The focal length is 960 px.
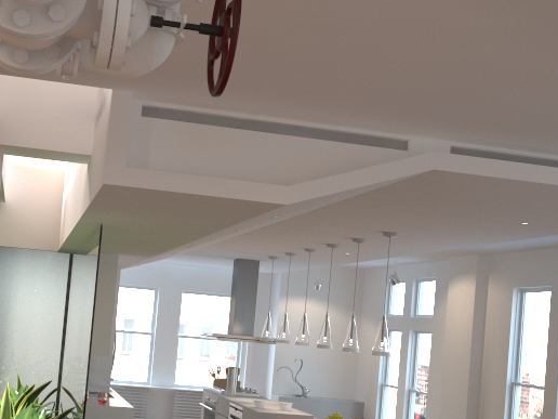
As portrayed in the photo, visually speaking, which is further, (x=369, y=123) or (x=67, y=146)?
(x=67, y=146)

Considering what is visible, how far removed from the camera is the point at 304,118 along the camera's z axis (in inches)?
187

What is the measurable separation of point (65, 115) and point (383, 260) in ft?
25.4

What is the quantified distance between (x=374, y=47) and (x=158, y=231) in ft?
10.7

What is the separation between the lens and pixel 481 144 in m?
5.04

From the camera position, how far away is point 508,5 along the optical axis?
301 cm

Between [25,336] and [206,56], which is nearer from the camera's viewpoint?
[206,56]

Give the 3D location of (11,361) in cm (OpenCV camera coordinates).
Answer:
(-269, 152, 943)

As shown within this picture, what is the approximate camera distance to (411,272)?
42.4 feet

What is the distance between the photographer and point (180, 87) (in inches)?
170

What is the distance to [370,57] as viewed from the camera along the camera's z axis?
3.66 meters

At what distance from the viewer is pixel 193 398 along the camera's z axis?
14.3m

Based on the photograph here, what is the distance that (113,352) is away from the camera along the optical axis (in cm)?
1151

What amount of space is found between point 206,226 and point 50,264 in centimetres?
417

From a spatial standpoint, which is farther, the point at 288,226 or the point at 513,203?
the point at 288,226

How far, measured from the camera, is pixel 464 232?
24.1 ft

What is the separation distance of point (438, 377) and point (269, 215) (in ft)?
22.0

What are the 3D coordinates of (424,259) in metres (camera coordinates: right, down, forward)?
(1.80, 0.62, 12.03)

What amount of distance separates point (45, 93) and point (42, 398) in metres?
4.87

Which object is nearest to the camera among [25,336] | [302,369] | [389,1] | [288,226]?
[389,1]

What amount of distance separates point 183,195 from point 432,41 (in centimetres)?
160

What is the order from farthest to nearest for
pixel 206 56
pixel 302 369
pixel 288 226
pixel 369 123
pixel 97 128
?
pixel 302 369
pixel 288 226
pixel 97 128
pixel 369 123
pixel 206 56

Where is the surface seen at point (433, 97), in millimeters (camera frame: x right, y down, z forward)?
(653, -471, 4173)
